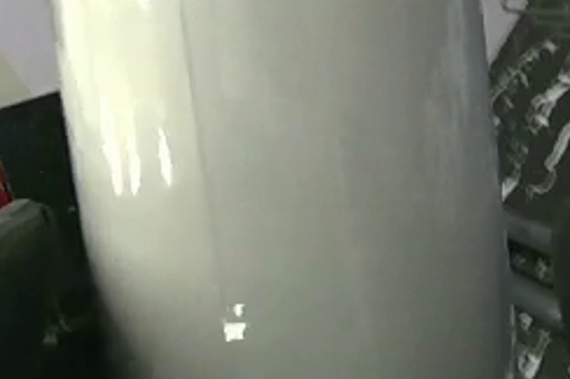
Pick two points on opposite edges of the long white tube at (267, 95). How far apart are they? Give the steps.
Physical size ≈ 5.9 cm
Edge pixels: (71, 123), (485, 66)
Size in pixels = √((485 − 71)² + (123 − 66)²) = 418 px
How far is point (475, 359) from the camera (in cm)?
12.7
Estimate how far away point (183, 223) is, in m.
0.121
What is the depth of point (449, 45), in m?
0.124
